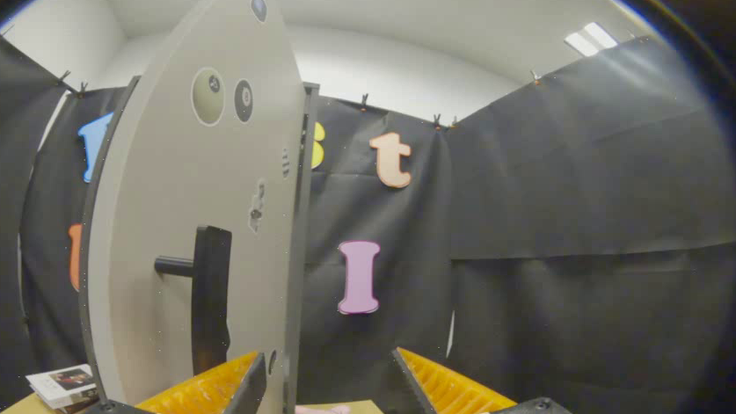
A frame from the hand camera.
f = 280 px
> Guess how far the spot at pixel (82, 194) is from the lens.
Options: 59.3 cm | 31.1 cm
59.3 cm
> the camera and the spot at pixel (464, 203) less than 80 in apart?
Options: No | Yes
Yes
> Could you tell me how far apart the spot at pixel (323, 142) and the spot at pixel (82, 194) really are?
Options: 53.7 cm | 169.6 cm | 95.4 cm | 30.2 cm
95.4 cm
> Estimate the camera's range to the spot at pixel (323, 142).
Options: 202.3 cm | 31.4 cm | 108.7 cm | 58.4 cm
108.7 cm
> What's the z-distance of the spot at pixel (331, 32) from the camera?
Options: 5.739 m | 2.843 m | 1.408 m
1.408 m
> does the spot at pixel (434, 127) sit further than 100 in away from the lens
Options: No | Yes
No
